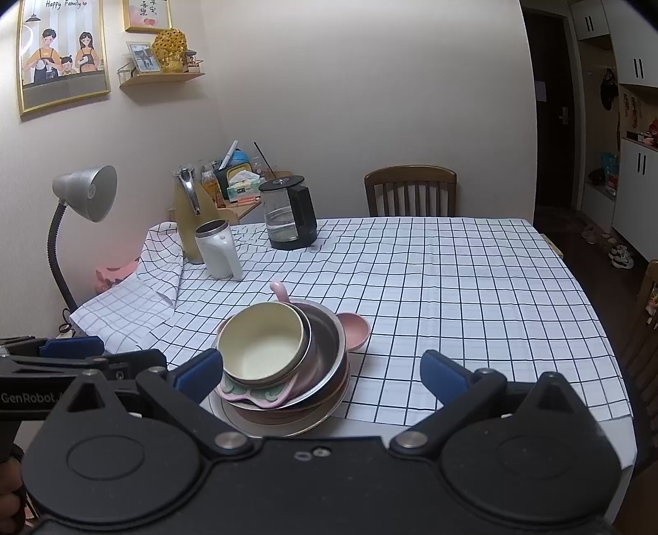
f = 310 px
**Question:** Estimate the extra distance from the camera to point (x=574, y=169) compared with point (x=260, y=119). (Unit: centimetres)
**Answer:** around 76.7 cm

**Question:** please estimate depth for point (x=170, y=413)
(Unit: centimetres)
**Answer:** around 6.2 cm

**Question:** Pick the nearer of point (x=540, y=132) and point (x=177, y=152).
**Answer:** point (x=177, y=152)

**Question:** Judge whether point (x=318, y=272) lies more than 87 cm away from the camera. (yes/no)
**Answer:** no

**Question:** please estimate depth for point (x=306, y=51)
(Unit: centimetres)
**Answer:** around 116.6 cm

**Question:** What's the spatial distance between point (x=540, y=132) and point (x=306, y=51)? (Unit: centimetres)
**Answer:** around 242.6 cm

